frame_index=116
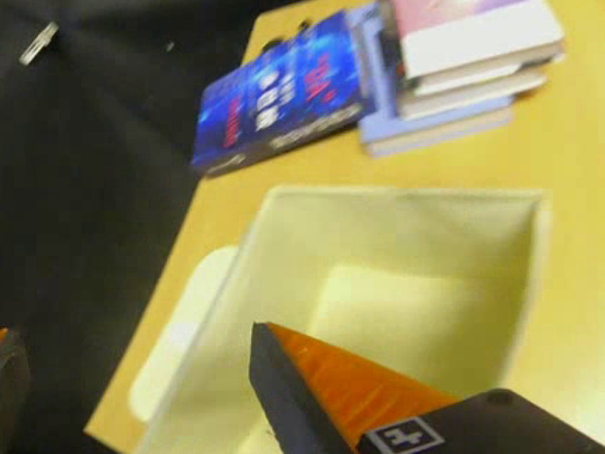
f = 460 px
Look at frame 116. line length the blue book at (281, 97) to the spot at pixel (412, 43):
192 mm.
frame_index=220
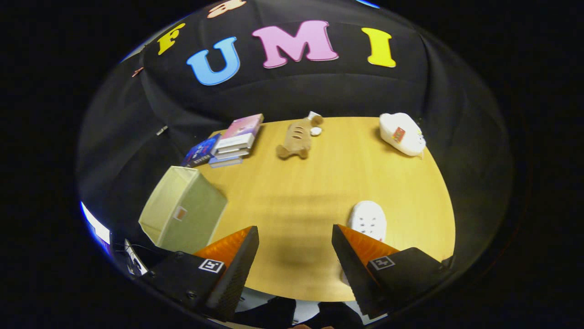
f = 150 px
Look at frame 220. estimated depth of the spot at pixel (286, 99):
687 mm.
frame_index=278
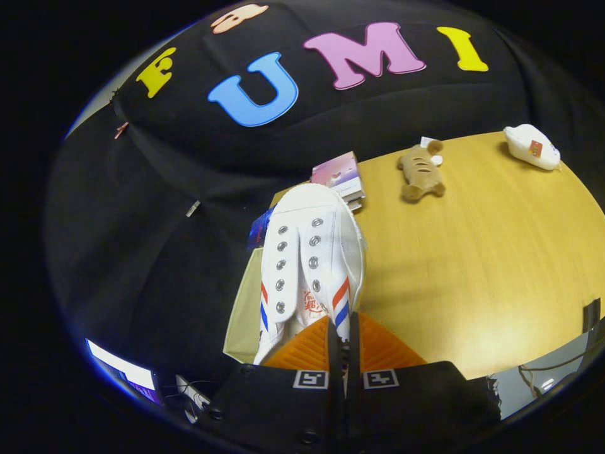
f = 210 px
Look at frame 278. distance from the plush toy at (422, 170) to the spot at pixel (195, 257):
1040 mm.
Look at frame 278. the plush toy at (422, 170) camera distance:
461 mm.
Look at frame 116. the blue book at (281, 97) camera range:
555 mm.
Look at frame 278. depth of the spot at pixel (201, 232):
1017 mm.
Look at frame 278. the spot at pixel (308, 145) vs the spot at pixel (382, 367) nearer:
The spot at pixel (382, 367).
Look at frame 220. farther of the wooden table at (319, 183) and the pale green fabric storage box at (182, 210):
The wooden table.
